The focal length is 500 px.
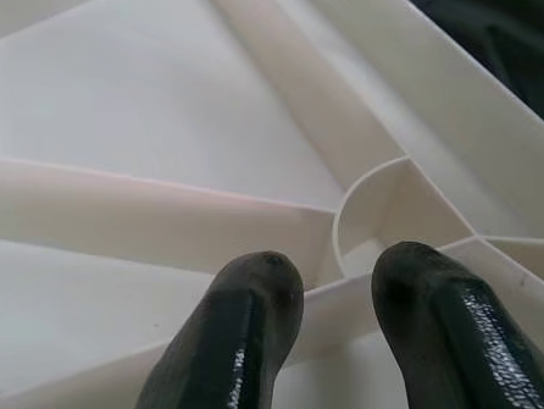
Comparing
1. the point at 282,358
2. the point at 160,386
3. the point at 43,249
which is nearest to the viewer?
the point at 160,386

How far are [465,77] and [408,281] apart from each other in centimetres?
9.9

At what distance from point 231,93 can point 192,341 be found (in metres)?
0.133

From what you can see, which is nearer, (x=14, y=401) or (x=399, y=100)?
(x=14, y=401)

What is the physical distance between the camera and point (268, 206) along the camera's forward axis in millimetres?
123

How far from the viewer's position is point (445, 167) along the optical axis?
0.156m

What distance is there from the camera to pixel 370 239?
0.445 ft

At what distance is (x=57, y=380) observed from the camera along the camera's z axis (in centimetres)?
9.6

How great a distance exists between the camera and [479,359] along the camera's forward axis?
6.1cm

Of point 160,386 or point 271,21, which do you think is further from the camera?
point 271,21

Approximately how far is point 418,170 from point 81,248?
9.3 centimetres

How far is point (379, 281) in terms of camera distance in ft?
0.310

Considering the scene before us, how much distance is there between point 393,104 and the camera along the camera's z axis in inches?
6.87

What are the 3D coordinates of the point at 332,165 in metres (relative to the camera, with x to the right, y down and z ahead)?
(0.020, -0.012, 0.161)

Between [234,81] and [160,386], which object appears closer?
[160,386]

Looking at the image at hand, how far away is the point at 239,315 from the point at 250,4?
6.15 inches

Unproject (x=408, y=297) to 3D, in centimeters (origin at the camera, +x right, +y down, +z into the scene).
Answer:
(2.2, 1.5, 8.0)

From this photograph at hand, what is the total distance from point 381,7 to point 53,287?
143 mm

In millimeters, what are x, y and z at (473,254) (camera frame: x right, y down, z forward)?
(45, 11, 108)

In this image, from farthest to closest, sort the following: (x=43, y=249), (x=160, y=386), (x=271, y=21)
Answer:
(x=271, y=21), (x=43, y=249), (x=160, y=386)

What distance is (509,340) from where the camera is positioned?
0.062 meters

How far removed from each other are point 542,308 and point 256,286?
6.0cm

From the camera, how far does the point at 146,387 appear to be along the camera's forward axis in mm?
65
